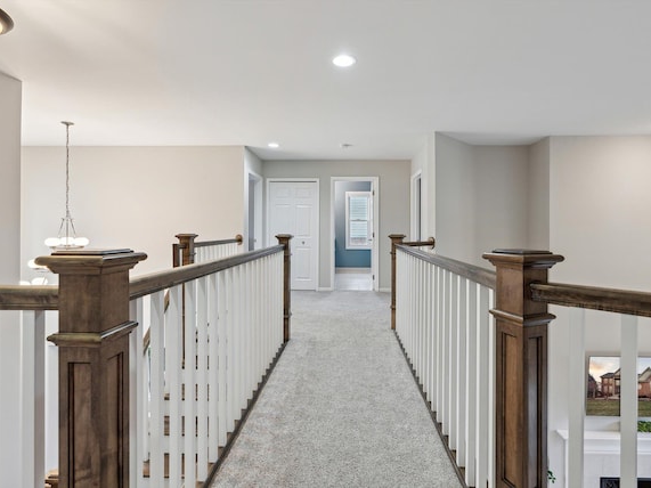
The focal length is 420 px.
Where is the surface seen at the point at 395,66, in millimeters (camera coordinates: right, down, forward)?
(523, -1327, 3134)

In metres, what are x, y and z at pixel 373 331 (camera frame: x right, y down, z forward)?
(0.49, 0.88, 4.23)

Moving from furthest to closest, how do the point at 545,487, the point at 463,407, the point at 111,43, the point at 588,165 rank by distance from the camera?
the point at 588,165
the point at 111,43
the point at 463,407
the point at 545,487

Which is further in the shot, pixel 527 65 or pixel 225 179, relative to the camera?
pixel 225 179

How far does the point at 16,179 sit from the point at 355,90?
2.98m

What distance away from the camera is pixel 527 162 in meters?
6.26

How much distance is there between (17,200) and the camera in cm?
366

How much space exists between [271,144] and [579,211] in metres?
4.29

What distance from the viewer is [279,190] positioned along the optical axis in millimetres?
7462

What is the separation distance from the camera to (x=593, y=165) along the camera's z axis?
5416 mm

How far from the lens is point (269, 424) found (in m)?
2.25

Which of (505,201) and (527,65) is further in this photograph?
(505,201)

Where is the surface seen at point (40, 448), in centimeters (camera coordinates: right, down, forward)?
(-75, 54, 114)

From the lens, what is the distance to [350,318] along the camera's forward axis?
4.85 metres

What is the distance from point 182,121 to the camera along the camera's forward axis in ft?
15.8

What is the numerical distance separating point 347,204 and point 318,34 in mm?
7974

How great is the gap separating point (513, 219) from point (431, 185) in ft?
5.41

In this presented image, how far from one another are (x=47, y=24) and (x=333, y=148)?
4.18 meters

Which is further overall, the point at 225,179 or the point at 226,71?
the point at 225,179

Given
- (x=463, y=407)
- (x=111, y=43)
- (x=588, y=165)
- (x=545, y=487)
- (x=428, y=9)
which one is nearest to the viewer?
(x=545, y=487)

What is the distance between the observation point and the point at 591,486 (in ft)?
18.0

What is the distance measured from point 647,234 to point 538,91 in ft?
10.3

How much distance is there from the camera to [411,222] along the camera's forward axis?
7153mm
